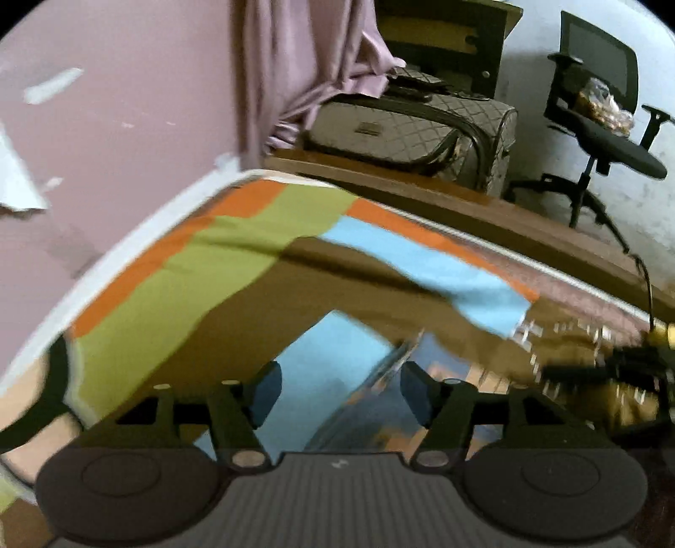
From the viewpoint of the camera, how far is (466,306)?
24.8 cm

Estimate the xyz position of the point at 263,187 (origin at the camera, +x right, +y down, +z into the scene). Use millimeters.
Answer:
(-86, -109, 322)

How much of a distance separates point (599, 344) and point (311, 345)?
26.0cm

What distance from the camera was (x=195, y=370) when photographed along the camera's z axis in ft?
0.65

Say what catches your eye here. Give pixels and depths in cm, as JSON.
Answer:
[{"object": "pants", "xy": [380, 401], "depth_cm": 18.4}]

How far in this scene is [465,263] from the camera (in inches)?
10.21

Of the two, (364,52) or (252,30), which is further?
(364,52)

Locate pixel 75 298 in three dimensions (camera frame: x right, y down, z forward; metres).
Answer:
(-0.286, 0.011, 0.245)

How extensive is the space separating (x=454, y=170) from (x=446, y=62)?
0.29 meters

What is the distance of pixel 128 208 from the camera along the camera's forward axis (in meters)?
0.30

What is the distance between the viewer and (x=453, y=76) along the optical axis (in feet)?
1.54

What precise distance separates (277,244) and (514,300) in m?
0.21

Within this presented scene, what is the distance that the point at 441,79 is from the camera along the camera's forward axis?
17.17 inches

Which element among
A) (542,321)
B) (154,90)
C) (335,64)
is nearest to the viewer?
(542,321)

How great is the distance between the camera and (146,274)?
24.9 cm

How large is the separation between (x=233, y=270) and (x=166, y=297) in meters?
0.06

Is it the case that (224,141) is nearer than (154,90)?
No

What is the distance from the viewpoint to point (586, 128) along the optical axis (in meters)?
0.75
